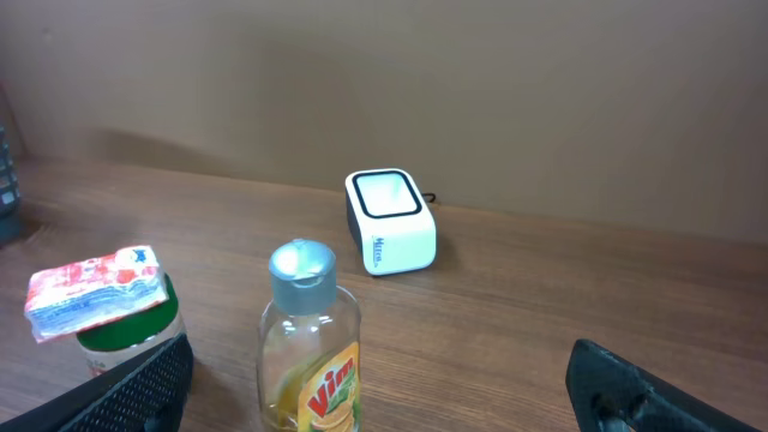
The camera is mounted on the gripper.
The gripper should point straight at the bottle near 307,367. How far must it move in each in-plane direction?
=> The in-plane displacement between the gripper axis and the bottle near 307,367 amounts to 35 mm to the left and 74 mm down.
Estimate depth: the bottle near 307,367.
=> The z-distance from the camera to the bottle near 307,367 is 188 mm.
